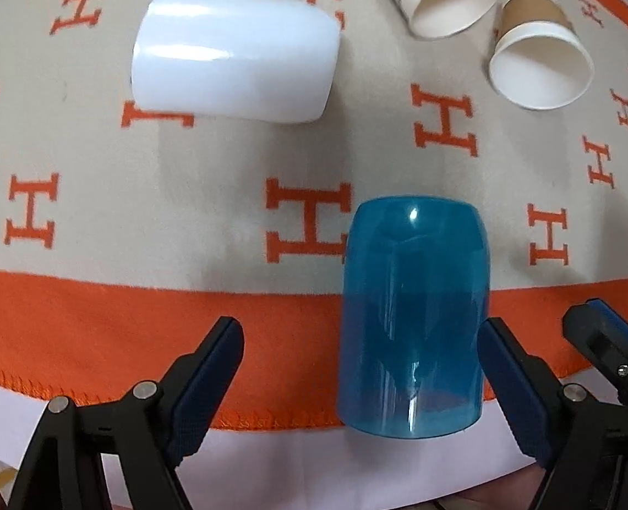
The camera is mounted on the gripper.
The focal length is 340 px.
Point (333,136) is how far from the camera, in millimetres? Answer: Maybe 179 millimetres.
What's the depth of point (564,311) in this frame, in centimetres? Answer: About 20.5 centimetres.
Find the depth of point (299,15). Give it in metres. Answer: It's roughly 0.122 metres from the lens.
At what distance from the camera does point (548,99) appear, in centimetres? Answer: 18.3 centimetres.
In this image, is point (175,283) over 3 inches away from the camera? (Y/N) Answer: Y
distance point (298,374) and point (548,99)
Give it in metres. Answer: Around 0.251 metres.
